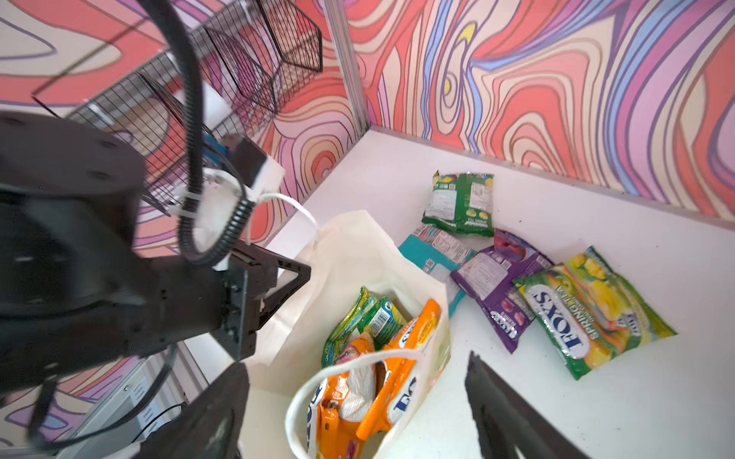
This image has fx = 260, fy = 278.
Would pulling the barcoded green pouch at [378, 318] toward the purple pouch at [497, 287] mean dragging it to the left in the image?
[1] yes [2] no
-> 2
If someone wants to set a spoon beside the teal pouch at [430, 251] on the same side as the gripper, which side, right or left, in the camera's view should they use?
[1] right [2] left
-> 2
